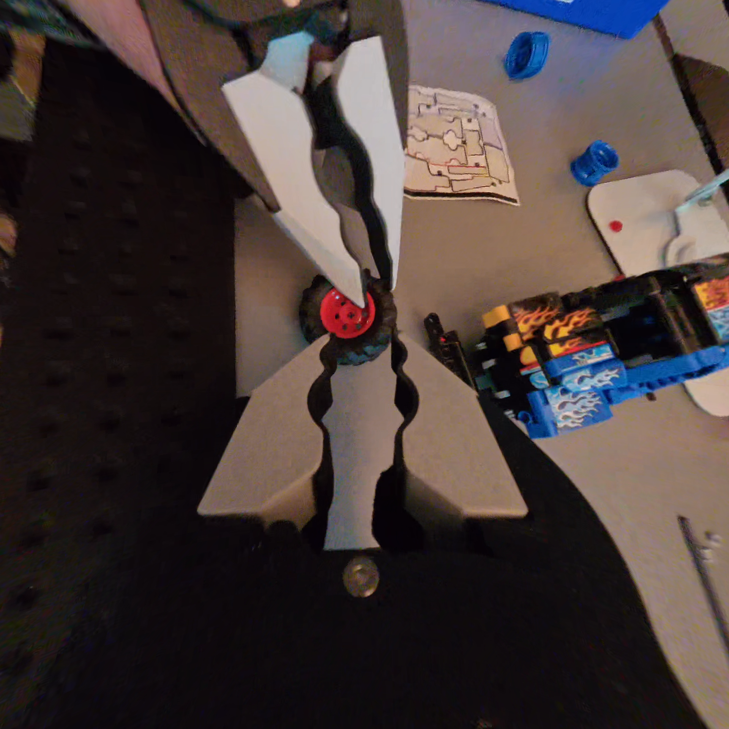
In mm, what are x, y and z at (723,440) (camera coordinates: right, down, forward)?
(289, 61, 246)

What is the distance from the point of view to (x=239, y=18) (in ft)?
0.314

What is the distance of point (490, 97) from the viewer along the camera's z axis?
283 mm

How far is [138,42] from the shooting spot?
0.370ft

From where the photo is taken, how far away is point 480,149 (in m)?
0.257

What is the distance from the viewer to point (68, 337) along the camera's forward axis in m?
0.142

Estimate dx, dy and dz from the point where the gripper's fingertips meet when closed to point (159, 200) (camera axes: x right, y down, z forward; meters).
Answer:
(-0.113, -0.075, 0.015)

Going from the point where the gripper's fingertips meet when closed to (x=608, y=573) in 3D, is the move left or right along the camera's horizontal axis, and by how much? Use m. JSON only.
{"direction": "right", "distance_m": 0.042}

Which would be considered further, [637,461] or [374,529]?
[637,461]

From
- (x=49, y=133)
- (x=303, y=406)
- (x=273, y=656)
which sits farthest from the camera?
(x=49, y=133)

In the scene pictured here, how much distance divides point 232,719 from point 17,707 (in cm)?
15.5

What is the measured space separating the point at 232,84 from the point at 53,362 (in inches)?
5.48

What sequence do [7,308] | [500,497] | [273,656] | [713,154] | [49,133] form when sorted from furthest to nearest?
[713,154]
[49,133]
[7,308]
[500,497]
[273,656]

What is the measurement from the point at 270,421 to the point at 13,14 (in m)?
0.263

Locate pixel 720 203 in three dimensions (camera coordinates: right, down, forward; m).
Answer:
(0.381, -0.172, 0.327)

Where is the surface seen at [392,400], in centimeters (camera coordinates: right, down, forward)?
(1.7, 2.3, 19.3)

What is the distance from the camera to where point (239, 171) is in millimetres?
113

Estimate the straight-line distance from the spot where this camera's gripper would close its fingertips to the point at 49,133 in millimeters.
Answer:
199

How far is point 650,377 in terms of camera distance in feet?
0.505

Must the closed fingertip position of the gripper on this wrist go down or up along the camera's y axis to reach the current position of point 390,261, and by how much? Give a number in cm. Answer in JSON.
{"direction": "up", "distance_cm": 3.9}

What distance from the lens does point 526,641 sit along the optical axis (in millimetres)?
43

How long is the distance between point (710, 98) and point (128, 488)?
2.290 ft

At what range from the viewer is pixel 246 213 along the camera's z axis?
19.9 cm

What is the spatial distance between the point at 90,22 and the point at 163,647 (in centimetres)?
20.0

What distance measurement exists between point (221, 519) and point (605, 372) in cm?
17.8

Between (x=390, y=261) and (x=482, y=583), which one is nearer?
(x=482, y=583)

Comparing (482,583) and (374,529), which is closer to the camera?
(482,583)
